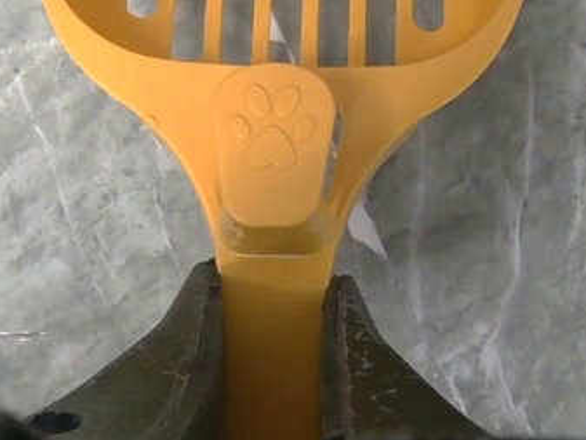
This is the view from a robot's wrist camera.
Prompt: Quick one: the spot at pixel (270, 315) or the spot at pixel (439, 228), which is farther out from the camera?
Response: spot at pixel (439, 228)

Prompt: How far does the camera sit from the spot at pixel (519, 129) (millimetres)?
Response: 199

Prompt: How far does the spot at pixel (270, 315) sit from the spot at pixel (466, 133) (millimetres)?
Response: 96

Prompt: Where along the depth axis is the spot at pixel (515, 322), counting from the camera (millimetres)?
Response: 213

